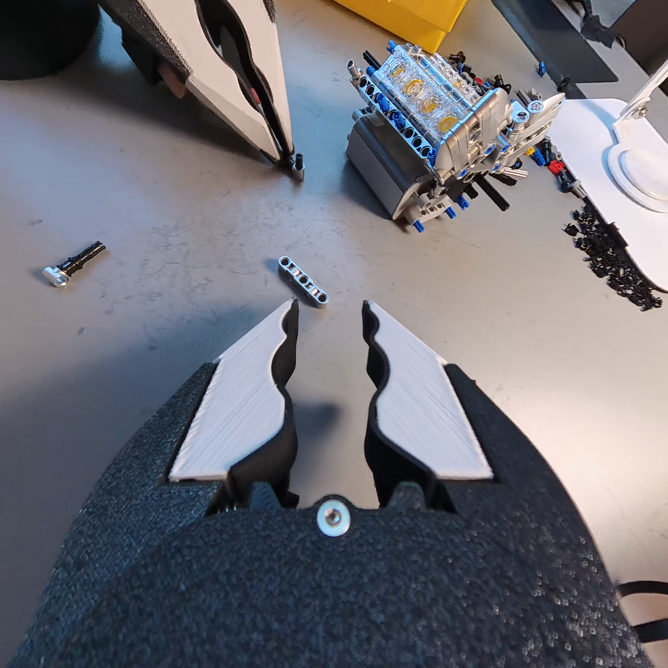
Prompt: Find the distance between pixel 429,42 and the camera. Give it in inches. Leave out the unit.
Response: 11.2

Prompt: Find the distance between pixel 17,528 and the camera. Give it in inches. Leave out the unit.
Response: 4.6

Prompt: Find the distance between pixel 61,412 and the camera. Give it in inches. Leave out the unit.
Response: 5.2

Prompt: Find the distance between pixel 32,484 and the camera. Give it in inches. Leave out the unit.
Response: 4.8

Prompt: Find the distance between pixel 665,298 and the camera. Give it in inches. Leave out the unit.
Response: 9.4

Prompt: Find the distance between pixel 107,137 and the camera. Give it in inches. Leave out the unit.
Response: 7.4

